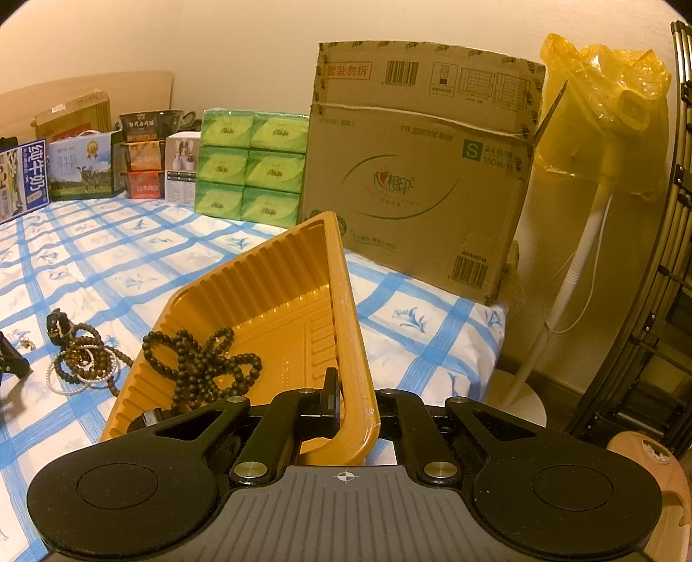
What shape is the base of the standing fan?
The base is round.
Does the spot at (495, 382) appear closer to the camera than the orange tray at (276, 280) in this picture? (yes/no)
No.
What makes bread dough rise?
Yeast
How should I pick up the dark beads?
Gently, without tugging the string
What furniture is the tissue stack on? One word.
Table
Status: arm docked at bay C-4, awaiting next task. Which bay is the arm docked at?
Bay C-4
